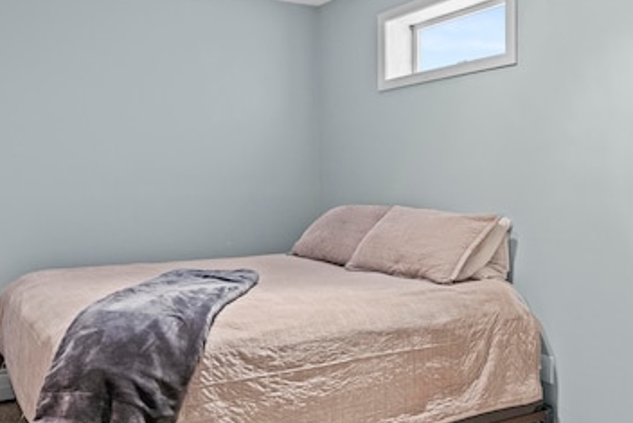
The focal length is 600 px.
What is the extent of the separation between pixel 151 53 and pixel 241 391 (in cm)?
241

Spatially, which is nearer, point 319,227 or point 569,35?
point 569,35

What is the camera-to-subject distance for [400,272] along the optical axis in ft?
10.1

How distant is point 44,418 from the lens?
1.70m

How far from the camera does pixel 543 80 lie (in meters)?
2.94

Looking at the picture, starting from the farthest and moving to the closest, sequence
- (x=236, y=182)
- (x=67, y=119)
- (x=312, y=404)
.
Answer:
(x=236, y=182) > (x=67, y=119) > (x=312, y=404)

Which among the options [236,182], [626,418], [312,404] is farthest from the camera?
[236,182]

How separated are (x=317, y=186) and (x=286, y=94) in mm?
709

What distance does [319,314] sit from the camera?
7.63 ft

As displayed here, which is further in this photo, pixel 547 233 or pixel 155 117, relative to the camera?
pixel 155 117

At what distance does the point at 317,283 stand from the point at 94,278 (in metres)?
1.08

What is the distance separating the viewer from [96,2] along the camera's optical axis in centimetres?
341

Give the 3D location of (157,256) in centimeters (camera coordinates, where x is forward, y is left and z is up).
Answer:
(374, 102, -29)

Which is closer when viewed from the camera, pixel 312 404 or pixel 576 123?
pixel 312 404

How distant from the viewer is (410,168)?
366 centimetres

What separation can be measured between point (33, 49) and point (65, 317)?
74.0 inches

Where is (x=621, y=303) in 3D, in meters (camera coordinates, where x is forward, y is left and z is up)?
(2.72, -1.23, -0.37)

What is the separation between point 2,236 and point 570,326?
2.91 meters

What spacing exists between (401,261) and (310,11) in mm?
2187

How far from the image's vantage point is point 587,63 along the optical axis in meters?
2.77

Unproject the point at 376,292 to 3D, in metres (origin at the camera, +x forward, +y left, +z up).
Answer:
(2.63, -0.24, -0.34)

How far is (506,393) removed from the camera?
110 inches

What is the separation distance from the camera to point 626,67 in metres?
2.65
